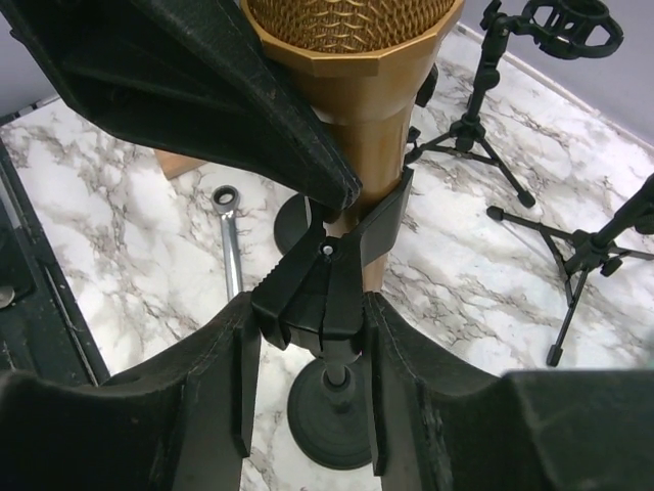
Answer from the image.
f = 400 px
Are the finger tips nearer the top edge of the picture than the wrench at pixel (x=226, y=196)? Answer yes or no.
no
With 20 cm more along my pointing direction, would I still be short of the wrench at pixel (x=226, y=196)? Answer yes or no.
yes
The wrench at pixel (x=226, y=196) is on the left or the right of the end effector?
left
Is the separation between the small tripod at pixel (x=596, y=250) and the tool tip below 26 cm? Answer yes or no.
no
